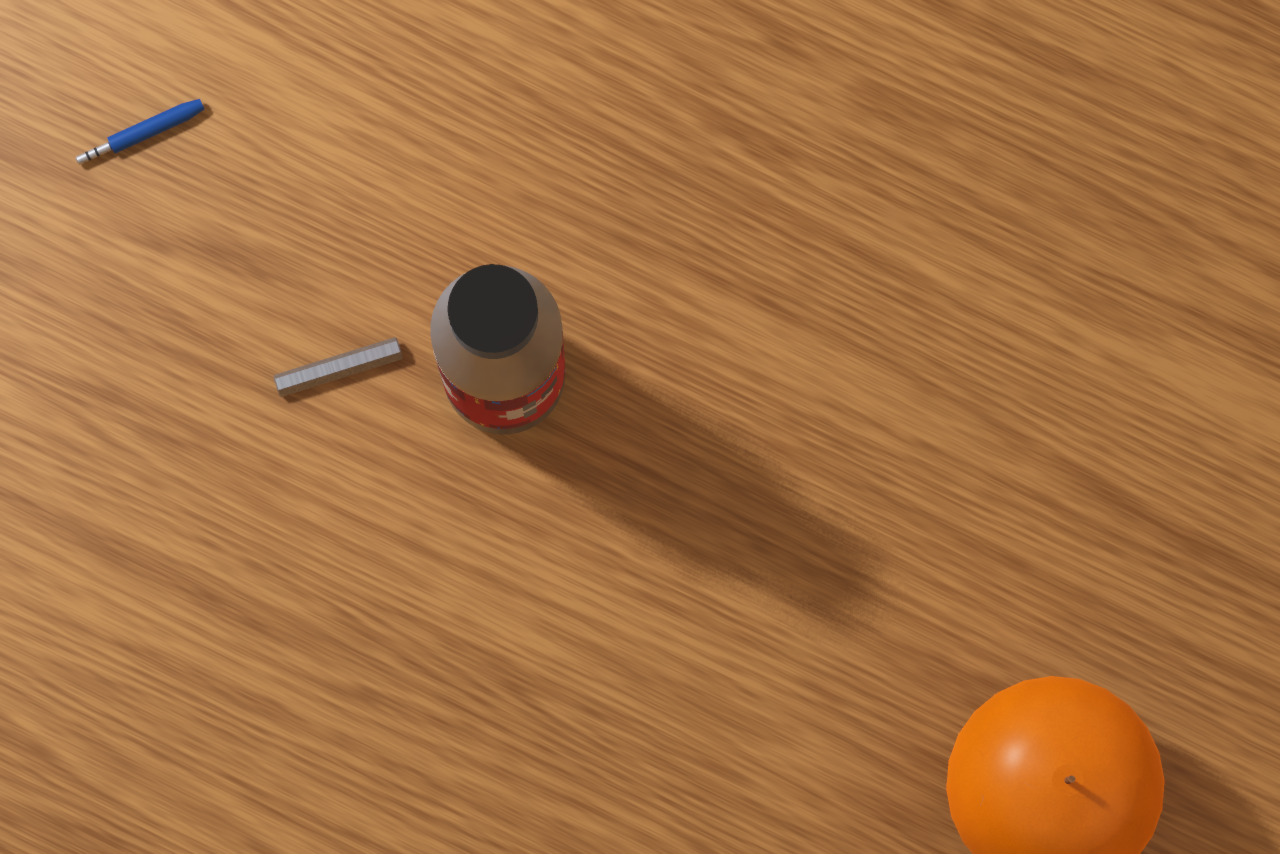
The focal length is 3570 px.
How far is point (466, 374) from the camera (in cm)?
121.9
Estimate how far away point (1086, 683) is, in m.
1.267
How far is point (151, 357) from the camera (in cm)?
132.5
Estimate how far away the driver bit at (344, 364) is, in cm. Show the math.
Actual size ≈ 4.8 cm
Opposite edges: (276, 386), (399, 347)
Size in pixels = sqrt((399 - 276)^2 + (386 - 347)^2) = 129 px
Depth = focal length * actual size / size in pixels = 3570 * 4.8 / 129 = 132.8 cm
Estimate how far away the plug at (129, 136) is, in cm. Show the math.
Actual size ≈ 5.1 cm
Opposite edges: (77, 160), (201, 104)
Size in pixels = sqrt((201 - 77)^2 + (160 - 104)^2) = 136 px
Depth = focal length * actual size / size in pixels = 3570 * 5.1 / 136 = 133.9 cm
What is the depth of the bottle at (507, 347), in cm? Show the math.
Actual size ≈ 4.4 cm
Opposite edges: (435, 358), (563, 340)
Size in pixels = sqrt((563 - 435)^2 + (358 - 340)^2) = 129 px
Depth = focal length * actual size / size in pixels = 3570 * 4.4 / 129 = 121.8 cm
